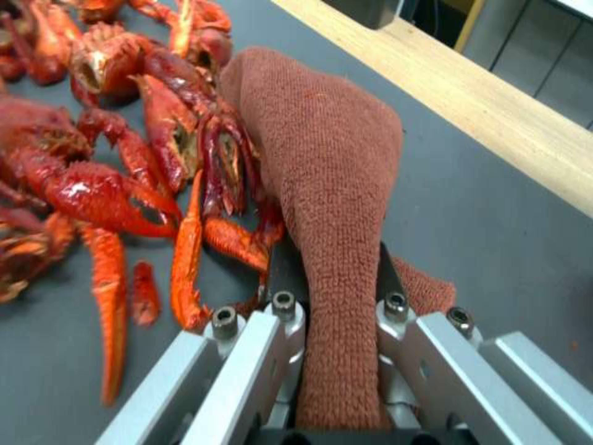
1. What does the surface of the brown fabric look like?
It has a nubby, looped texture like terry cloth.
2. For this photo, is the rust-red towel seen at (327, 173) or point (246, 159) closer to the camera?
rust-red towel seen at (327, 173)
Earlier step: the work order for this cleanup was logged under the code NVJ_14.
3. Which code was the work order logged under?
NVJ_14
4. Between point (319, 181) and point (228, 109), what's closest to the camera?
point (319, 181)
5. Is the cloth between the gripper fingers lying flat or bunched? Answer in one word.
Bunched
6. Looking at this photo, what's the depth of point (250, 130), in mm? Leave out the unit.
144
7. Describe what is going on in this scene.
A gripper is positioned around a reddish-brown cloth on a dark grey surface. To the left is a messy pile of red and orange crustacean claws and shell pieces. A strip of light wood runs along the edge of the surface.
